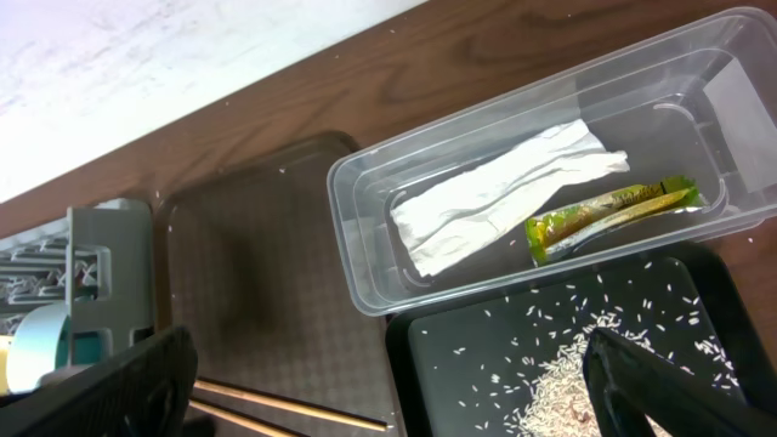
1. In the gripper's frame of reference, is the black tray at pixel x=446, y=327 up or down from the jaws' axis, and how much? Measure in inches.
Down: 7.2 inches.
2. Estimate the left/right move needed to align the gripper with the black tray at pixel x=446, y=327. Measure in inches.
Right: 2.2 inches.
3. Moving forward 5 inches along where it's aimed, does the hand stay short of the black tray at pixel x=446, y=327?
Yes.
